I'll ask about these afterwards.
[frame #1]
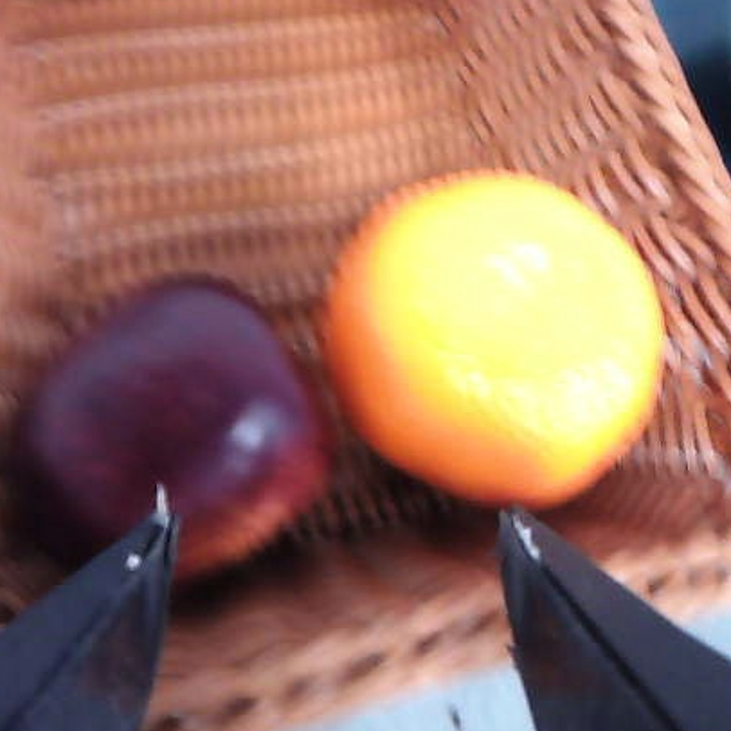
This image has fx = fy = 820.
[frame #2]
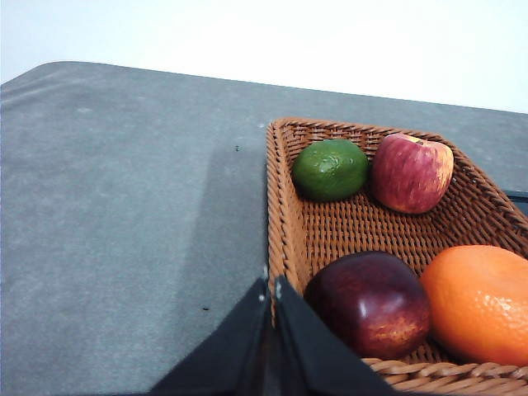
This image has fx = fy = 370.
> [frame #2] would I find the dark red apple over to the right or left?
right
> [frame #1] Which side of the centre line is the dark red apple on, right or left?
left
